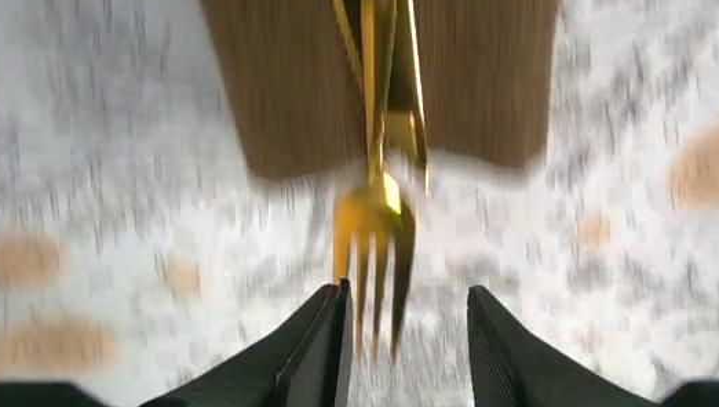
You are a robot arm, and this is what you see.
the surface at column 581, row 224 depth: 0.209 meters
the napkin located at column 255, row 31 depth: 0.133 meters
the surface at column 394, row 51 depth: 0.136 meters
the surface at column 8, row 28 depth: 0.145 meters
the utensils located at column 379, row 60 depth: 0.137 meters
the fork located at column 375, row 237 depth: 0.172 meters
